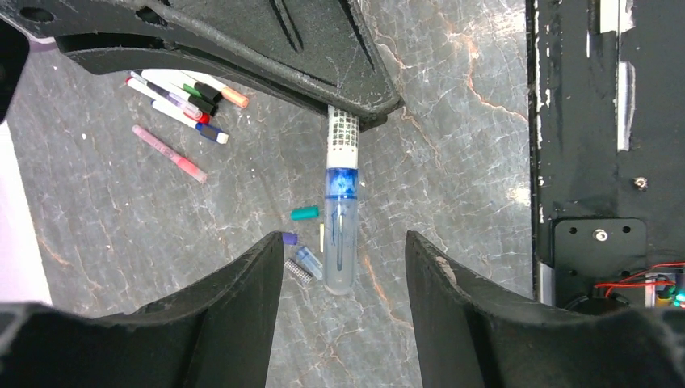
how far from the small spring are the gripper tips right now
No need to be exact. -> 27 cm
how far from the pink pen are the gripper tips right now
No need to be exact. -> 34 cm
